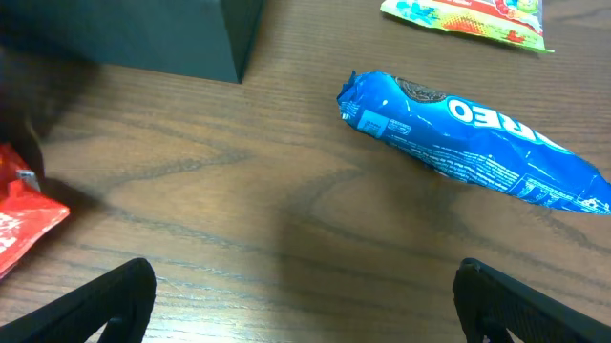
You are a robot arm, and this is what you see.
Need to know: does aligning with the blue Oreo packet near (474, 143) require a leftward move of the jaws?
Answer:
No
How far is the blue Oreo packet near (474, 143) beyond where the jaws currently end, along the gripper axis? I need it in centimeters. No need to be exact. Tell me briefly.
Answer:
11 centimetres.
